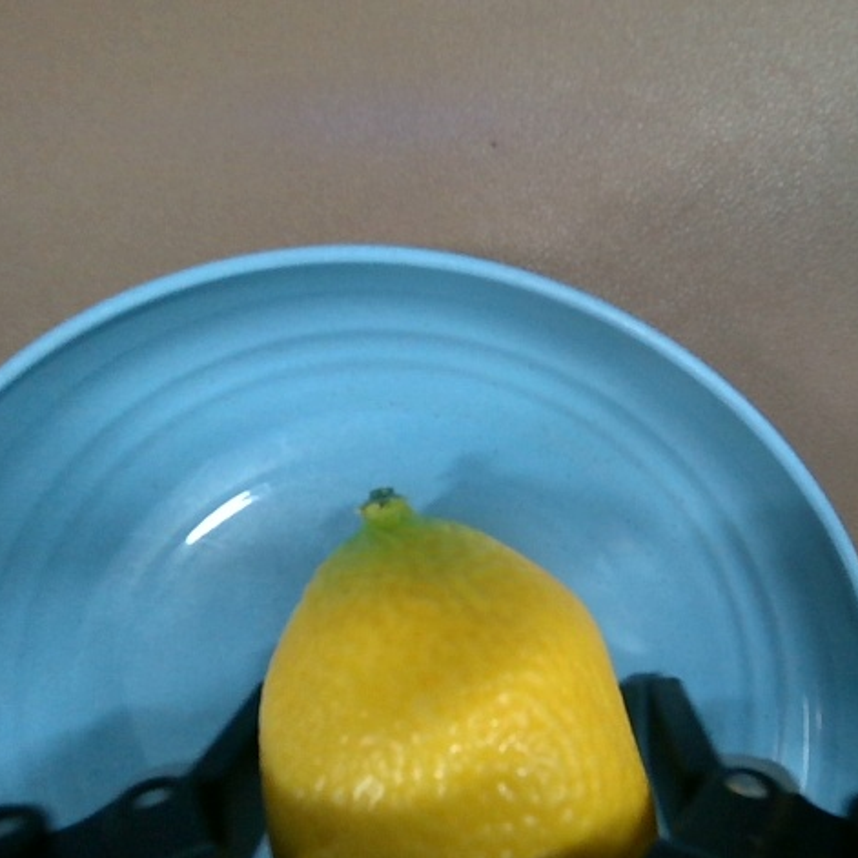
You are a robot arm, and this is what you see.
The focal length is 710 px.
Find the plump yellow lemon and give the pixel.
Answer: x=456, y=702
